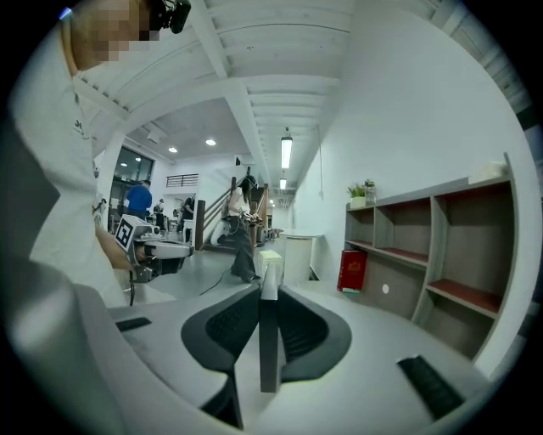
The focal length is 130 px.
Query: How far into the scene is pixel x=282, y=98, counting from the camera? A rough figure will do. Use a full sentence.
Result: From where the picture was taken, pixel x=282, y=98 is about 1.44 metres away.
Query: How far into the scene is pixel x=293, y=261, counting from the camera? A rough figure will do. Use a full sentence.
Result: From where the picture was taken, pixel x=293, y=261 is about 1.22 metres away.
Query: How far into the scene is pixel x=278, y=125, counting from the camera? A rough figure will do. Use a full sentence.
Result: From where the picture was taken, pixel x=278, y=125 is about 2.02 metres away.
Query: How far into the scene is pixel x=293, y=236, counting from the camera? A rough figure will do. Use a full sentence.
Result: From where the picture was taken, pixel x=293, y=236 is about 1.21 metres away.
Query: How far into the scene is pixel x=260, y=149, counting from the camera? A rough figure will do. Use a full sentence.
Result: From where the picture was taken, pixel x=260, y=149 is about 2.60 metres away.
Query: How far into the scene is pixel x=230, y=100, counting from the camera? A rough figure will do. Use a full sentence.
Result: From where the picture was taken, pixel x=230, y=100 is about 1.27 metres away.
